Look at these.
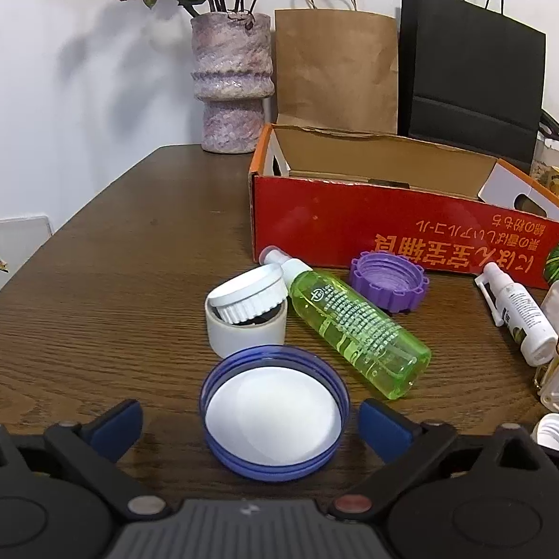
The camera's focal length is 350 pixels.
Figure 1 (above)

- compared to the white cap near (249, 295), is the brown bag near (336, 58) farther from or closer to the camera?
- Farther
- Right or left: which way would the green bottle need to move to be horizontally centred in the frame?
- Left
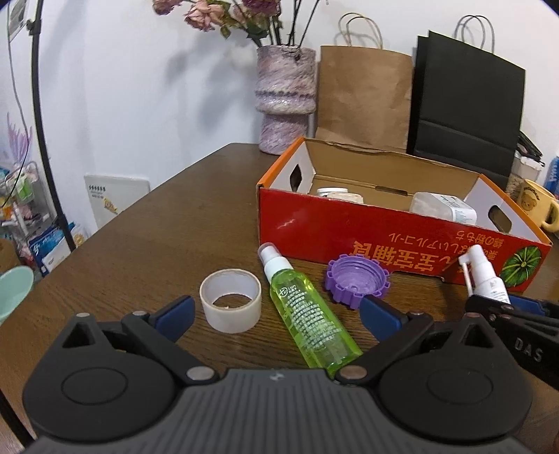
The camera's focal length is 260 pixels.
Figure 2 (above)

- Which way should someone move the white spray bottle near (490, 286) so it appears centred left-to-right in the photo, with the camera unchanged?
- Left
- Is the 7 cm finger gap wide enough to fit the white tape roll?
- Yes
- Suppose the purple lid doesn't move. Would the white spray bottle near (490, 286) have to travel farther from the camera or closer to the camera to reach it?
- Farther
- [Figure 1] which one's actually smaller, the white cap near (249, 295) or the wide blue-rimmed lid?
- The white cap
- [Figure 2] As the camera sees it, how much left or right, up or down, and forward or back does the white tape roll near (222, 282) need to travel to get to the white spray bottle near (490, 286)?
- 20.4 cm right; 0.2 cm down; 5.1 cm back
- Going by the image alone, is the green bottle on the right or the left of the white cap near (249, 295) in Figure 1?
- Right
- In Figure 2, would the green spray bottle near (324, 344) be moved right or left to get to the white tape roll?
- Left
